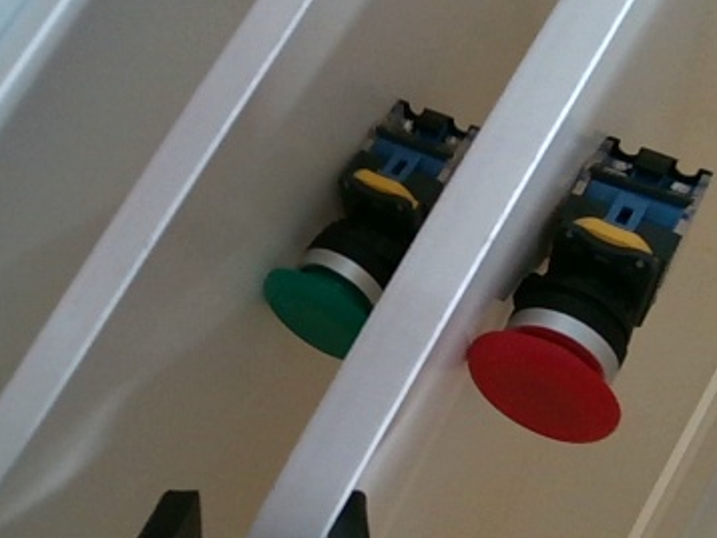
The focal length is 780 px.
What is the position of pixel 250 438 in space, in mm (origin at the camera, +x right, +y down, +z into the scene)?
(-36, 55, 255)

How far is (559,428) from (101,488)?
0.112m

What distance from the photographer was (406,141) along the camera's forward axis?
228 mm

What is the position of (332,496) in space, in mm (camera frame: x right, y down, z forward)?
(-5, 38, 132)

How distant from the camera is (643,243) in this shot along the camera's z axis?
0.597ft

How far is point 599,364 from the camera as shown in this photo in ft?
0.581

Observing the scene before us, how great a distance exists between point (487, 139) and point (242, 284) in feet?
0.291

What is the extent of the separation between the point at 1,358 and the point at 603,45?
0.186m

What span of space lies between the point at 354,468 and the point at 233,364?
0.320 feet

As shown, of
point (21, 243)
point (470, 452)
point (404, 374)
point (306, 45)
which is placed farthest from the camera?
point (470, 452)

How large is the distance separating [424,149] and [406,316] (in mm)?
100

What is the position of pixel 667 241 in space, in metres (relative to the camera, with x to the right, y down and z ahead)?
(0.072, -0.006, 0.187)

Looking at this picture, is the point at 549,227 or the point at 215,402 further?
the point at 215,402

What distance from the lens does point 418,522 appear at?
22.5cm

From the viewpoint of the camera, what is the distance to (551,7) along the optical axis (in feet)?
0.881

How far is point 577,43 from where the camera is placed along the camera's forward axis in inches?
5.66

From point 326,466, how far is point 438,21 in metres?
0.147

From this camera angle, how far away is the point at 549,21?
0.479 ft

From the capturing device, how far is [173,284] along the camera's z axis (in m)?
0.176

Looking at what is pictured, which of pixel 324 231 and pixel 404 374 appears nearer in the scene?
pixel 404 374

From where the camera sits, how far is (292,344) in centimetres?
25.6

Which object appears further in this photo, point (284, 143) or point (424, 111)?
point (424, 111)

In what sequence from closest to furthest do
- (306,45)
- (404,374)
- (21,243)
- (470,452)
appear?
(404,374) < (306,45) < (21,243) < (470,452)
